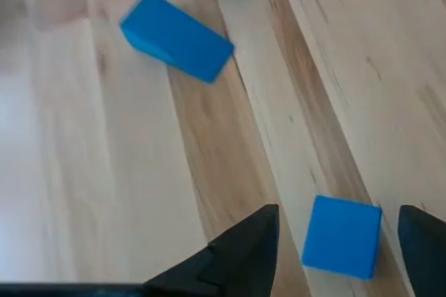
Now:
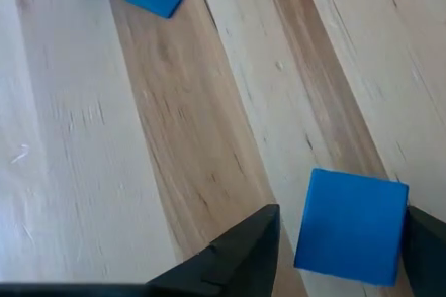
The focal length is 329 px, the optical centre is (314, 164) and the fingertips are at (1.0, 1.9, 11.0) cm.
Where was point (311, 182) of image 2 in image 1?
[315, 205]
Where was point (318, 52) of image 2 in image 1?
[321, 110]
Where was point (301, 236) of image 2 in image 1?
[306, 244]
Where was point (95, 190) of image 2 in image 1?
[151, 210]
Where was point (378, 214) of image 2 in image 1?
[360, 230]
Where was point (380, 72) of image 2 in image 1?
[368, 126]
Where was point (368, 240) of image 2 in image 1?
[353, 243]
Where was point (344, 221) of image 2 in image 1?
[336, 230]
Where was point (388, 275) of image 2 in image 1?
[367, 271]
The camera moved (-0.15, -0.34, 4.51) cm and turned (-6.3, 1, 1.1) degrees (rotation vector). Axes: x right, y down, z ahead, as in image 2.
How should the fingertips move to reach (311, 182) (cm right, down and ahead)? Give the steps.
Match in image 1: (315, 205)
Lens distortion: small
Without the rotation = (315, 205) rotated by (6.3, -1, -1.1) degrees = (310, 169)
Disparity in y = 169 − 182 = -13 px
Pixels from centre = 169 − 164 = 5 px
Depth = (focal length × move down − pixels from centre × move ahead) / disparity = (329 × (-0.34) − 5 × 4.51) / (-13) = (-111.86 − 22.55) / (-13) = -134.41 / (-13) = 10.3 cm
Right of the camera = (x − centre x) × depth / focal length = (311 − 314) × 10.3 / 329 = -0.1 cm
Down from the camera = (y − centre y) × depth / focal length = (182 − 164) × 10.3 / 329 = 0.6 cm
From the fingertips = (right, down, depth) − fingertips = (-0.1, 0.6, 10.3) − (1.0, 1.9, 11.0) = (-1.1, -1.3, -0.7) cm
Between the fingers? maybe
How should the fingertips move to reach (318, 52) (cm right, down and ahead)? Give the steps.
Match in image 1: (321, 110)
Lens distortion: small
Without the rotation = (321, 110) rotated by (6.3, -1, -1.1) degrees = (314, 72)
Disparity in y = 72 − 52 = 20 px
Pixels from centre = 72 − 164 = -92 px
Depth = (focal length × move down − pixels from centre × move ahead) / disparity = (329 × (-0.34) − (-92) × 4.51) / 20 = (-111.86 − (-414.92)) / 20 = 303.06 / 20 = 15.2 cm
Right of the camera = (x − centre x) × depth / focal length = (318 − 314) × 15.2 / 329 = 0.2 cm
Down from the camera = (y − centre y) × depth / focal length = (52 − 164) × 15.2 / 329 = -5.2 cm
From the fingertips = (right, down, depth) − fingertips = (0.2, -5.2, 15.2) − (1.0, 1.9, 11.0) = (-0.8, -7.1, 4.2) cm
Between the fingers? no
